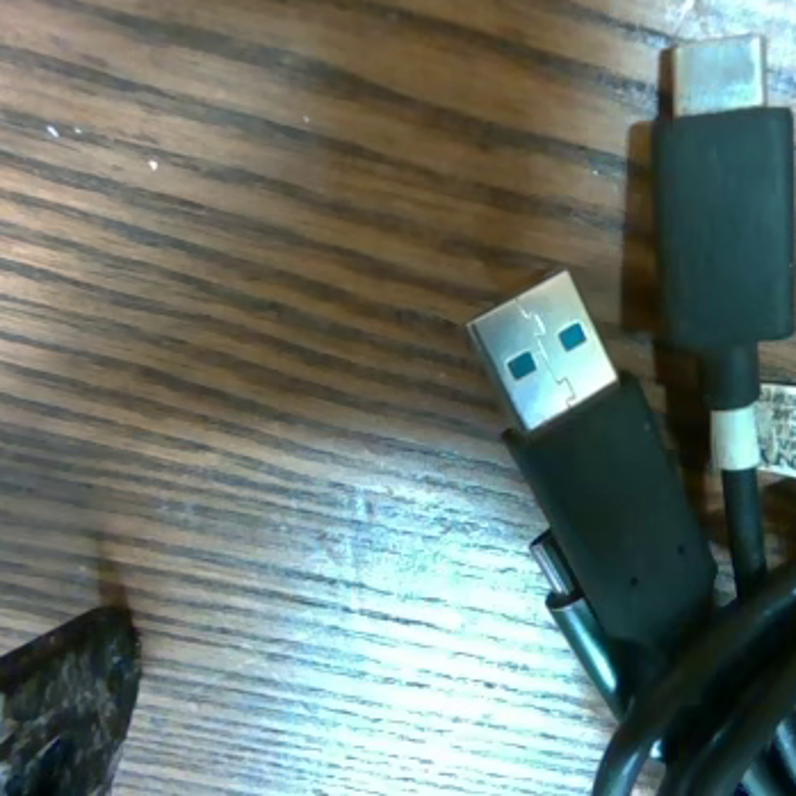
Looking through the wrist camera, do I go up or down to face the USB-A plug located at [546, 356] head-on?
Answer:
Up.
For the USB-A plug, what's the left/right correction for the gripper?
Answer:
Right by 0.6 cm.
